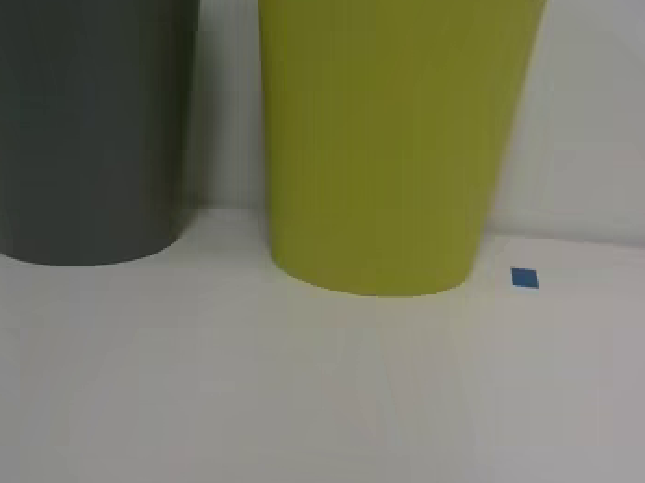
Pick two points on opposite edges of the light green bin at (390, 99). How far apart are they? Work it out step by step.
Real size ≈ 16.6 cm
Edge pixels: (265, 111), (514, 111)
Size in pixels = 514 - 265 = 249 px
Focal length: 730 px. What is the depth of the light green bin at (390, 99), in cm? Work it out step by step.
Depth = focal length × real size / size in pixels = 730 × 16.6 / 249 = 48.7 cm
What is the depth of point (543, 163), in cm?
61.9
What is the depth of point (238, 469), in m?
0.339
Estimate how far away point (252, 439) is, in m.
0.360
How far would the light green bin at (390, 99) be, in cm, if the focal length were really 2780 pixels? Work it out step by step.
Depth = focal length × real size / size in pixels = 2780 × 16.6 / 249 = 185.3 cm
